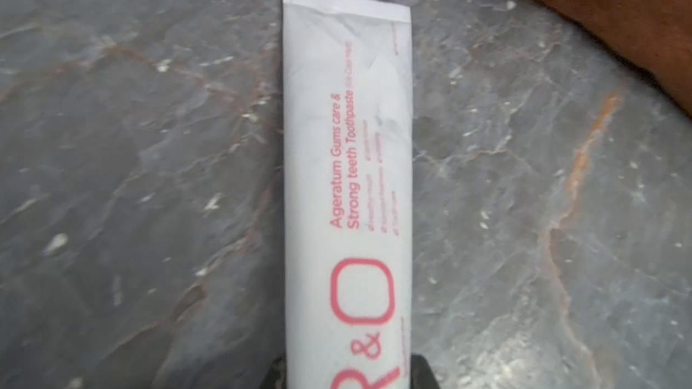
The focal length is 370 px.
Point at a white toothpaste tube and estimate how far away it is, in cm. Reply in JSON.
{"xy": [347, 36], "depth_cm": 12.0}
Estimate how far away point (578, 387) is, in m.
0.114
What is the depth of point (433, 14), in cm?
14.9
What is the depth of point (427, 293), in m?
0.114
